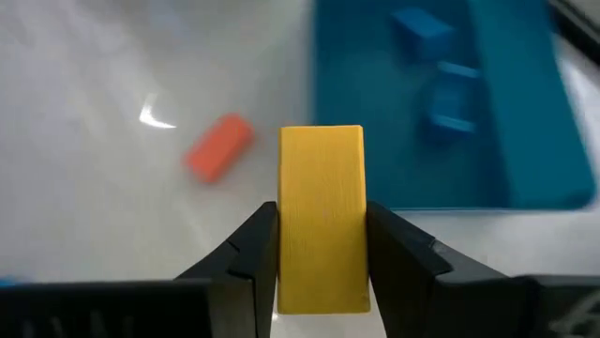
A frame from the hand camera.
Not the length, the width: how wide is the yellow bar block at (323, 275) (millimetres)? 26 mm.
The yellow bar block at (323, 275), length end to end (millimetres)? 55 mm.
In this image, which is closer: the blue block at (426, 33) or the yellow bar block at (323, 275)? The yellow bar block.
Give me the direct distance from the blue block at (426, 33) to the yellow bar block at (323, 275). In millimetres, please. 265 mm.
